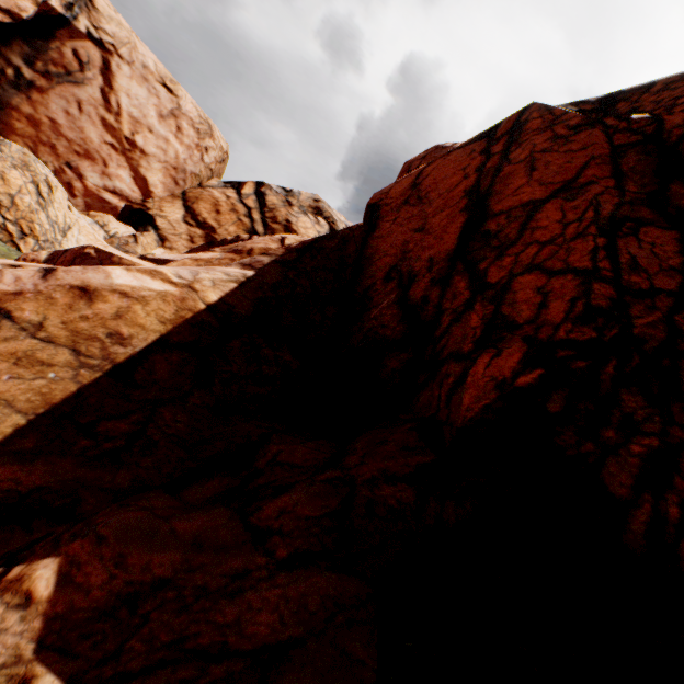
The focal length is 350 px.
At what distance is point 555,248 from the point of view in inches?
291

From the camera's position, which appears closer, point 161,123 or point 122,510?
point 122,510

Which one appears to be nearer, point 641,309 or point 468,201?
point 641,309

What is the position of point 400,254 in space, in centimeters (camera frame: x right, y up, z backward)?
(186, 277, -1115)

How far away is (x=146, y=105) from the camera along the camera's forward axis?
1209 inches

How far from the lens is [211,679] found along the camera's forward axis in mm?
3517

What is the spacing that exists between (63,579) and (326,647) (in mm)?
3108

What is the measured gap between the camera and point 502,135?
1103 cm

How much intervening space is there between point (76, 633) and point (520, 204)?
1084cm

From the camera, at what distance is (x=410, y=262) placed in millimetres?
10617

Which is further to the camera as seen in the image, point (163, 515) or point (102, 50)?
point (102, 50)

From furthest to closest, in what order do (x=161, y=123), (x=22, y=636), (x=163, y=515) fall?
1. (x=161, y=123)
2. (x=163, y=515)
3. (x=22, y=636)

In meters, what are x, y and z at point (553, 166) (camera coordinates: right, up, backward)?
(5.22, 4.36, -8.72)

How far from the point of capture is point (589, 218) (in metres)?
7.17

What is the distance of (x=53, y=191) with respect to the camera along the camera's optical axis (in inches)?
813

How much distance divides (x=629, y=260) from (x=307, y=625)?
26.0ft

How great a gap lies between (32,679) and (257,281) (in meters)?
8.40

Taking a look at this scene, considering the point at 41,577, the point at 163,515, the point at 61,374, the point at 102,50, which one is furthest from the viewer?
the point at 102,50

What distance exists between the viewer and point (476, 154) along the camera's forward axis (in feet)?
37.2

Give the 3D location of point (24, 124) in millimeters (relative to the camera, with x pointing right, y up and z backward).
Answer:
(-23091, 15826, -25609)

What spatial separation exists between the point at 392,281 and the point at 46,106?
32.2m

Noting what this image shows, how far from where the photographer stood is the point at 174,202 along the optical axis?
3286 cm

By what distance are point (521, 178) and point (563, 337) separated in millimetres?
5108
